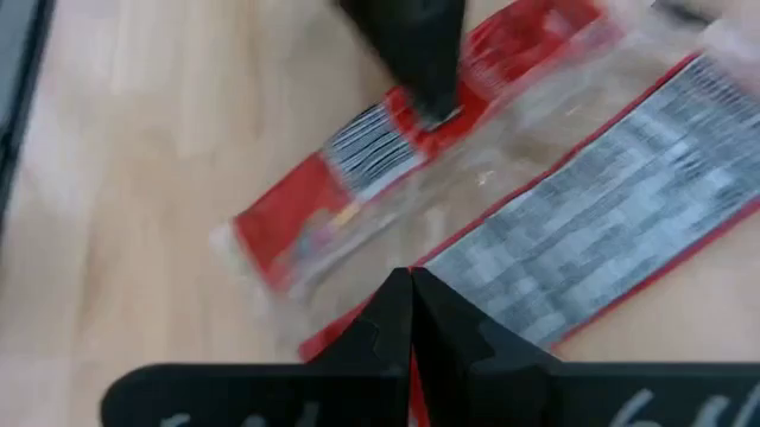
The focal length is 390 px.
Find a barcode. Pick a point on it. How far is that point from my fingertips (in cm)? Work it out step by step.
Where the fingertips would meet: pixel (416, 280), depth ~ 10.9 cm
Barcode: pixel (371, 154), depth ~ 15.4 cm
Ahead = object depth - fingertip depth = 15.4 - 10.9 = 4.5 cm
Right of the fingertips ~ -1.4 cm
Down from the fingertips ~ -4.3 cm
Distance = sqrt(ahead**2 + right**2 + down**2) = sqrt(4.5**2 + (-1.4)**2 + (-4.3)**2) = 6.4 cm
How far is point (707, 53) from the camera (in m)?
0.132
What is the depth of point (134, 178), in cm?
18.3
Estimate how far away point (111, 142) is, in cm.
19.6
